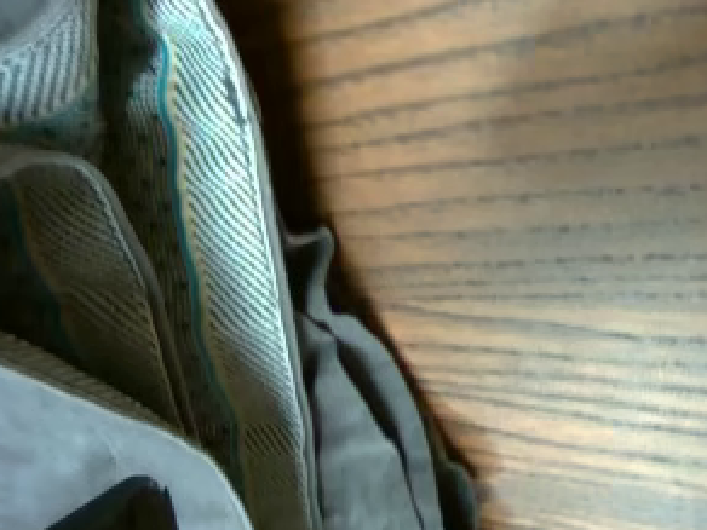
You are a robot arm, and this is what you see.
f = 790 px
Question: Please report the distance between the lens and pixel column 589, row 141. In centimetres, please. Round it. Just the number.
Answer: 16

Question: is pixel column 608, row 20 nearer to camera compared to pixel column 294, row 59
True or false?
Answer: True

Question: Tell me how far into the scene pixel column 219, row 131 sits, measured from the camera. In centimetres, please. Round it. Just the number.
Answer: 17

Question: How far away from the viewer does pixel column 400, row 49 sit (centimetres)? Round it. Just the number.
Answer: 17

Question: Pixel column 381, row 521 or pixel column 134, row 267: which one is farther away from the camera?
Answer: pixel column 381, row 521

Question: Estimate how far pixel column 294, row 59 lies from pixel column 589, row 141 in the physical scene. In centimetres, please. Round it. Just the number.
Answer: 7

